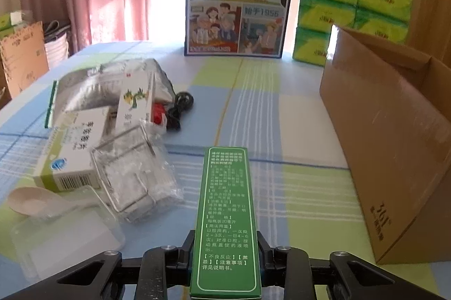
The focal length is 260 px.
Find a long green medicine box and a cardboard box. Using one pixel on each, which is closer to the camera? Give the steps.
Long green medicine box: at (226, 264), depth ≈ 10.0 cm
Cardboard box: at (421, 139), depth ≈ 14.1 cm
Depths: 10.0 < 14.1
Closer: long green medicine box
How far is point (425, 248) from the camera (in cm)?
16.5
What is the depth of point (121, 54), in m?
0.535
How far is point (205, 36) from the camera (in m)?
0.500
